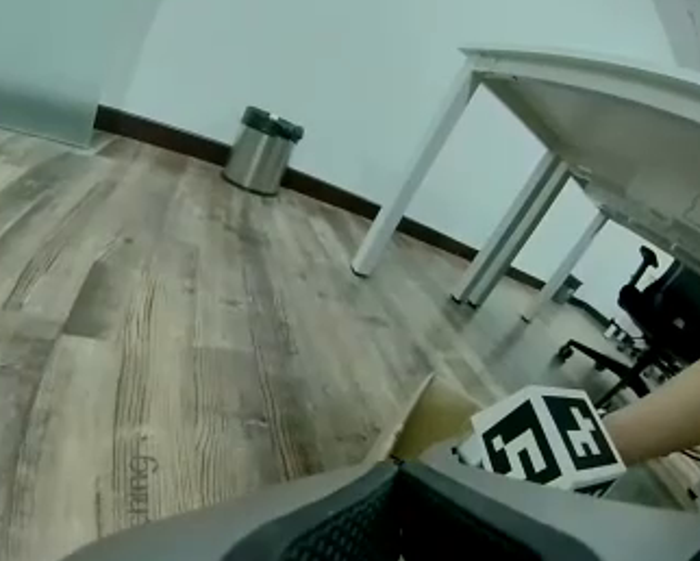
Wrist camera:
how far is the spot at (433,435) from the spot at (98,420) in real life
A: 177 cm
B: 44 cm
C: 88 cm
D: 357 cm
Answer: B
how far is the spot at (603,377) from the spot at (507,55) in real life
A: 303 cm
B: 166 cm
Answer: B
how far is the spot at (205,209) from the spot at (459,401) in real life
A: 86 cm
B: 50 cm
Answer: A
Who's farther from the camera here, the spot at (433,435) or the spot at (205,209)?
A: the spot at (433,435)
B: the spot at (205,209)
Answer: B
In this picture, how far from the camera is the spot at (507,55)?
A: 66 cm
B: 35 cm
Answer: A
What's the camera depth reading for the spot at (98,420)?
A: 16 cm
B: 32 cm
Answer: B
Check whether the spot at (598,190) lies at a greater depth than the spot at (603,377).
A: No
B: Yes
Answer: A
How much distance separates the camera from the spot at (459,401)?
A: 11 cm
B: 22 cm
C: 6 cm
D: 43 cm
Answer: D
